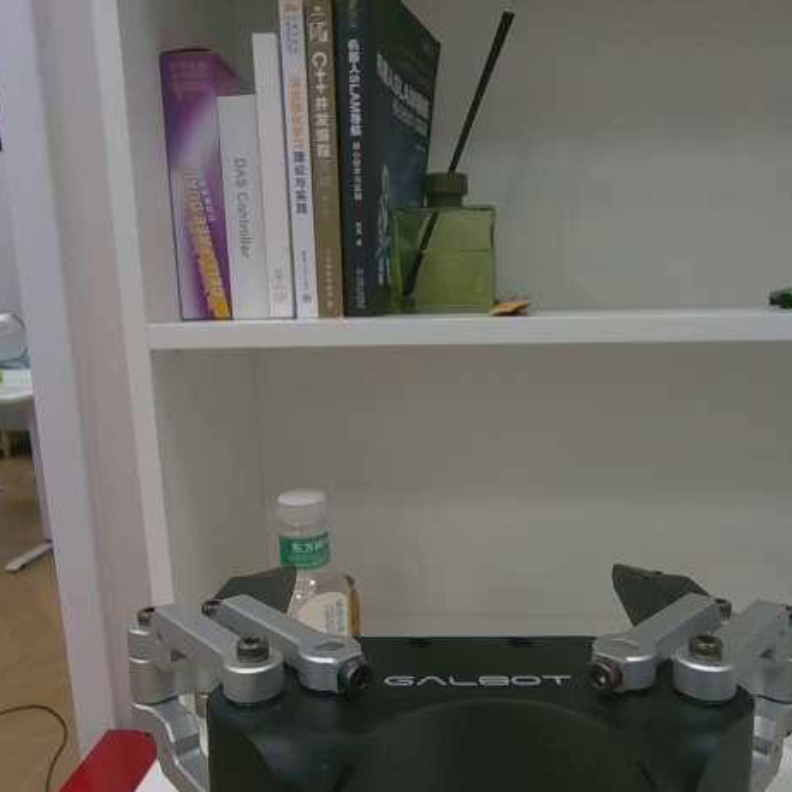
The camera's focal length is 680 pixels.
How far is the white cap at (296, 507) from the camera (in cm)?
53.2
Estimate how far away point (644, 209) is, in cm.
67.2
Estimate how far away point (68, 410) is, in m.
0.762
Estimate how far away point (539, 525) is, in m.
0.743
